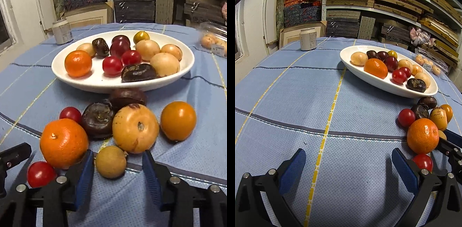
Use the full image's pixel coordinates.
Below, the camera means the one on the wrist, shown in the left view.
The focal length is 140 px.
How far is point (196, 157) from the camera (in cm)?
12.1
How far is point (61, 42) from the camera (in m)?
0.409
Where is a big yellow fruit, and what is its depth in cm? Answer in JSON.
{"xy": [135, 128], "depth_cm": 11.4}
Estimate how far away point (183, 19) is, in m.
0.965
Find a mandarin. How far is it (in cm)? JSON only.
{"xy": [64, 143], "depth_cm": 10.7}
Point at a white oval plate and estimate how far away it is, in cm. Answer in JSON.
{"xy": [96, 85], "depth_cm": 14.9}
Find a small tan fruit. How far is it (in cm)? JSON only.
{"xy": [111, 162], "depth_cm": 10.8}
